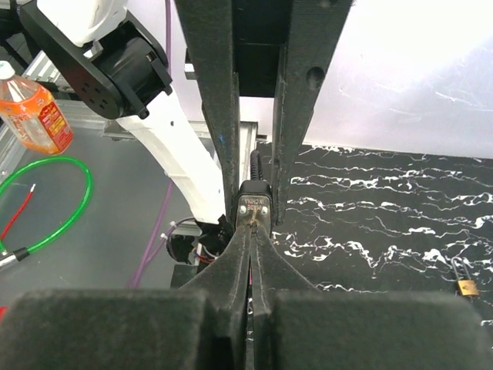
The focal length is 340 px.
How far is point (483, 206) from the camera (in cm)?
69.8
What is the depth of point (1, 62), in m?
0.59
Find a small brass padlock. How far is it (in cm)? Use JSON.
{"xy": [466, 284], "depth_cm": 59.2}
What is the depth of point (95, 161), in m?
0.72
